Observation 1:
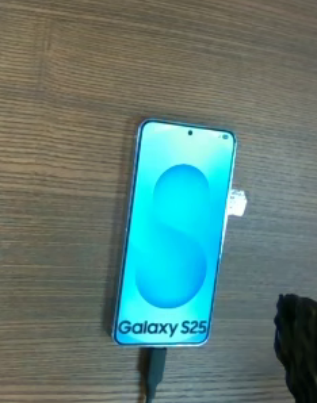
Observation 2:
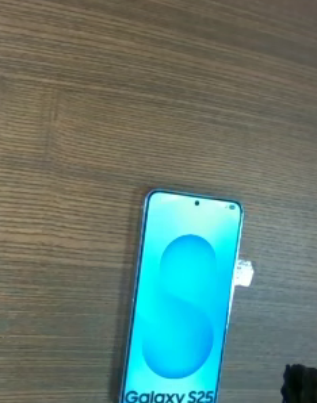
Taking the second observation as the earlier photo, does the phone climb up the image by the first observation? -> yes
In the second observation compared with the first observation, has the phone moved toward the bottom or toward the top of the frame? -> toward the bottom
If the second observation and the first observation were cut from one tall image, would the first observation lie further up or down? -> down
